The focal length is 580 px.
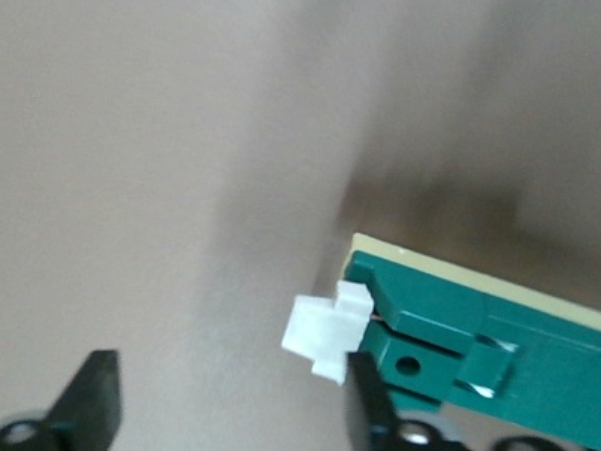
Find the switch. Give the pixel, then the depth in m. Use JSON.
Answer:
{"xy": [512, 365], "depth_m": 0.219}

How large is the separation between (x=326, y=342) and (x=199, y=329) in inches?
3.36

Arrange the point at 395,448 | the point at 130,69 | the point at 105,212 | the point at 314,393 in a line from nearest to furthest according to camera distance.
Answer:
the point at 395,448 < the point at 130,69 < the point at 105,212 < the point at 314,393

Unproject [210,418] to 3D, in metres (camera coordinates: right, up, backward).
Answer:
(-0.045, -0.095, -0.291)

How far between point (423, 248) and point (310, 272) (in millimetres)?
48

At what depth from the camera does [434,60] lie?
0.210 metres

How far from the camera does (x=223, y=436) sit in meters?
0.294

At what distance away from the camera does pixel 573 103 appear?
0.209 metres

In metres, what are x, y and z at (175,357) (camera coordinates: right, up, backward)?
(-0.060, -0.063, -0.279)

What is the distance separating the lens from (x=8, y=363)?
298mm

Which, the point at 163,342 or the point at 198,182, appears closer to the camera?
the point at 198,182

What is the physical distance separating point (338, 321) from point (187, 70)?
11.2 centimetres

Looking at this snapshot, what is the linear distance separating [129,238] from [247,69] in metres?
0.095

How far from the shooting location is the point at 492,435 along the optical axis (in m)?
0.271

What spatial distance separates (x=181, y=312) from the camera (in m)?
0.269

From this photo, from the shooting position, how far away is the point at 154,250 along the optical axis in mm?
258

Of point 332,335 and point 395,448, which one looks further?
point 332,335

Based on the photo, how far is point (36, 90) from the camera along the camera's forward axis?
236 mm
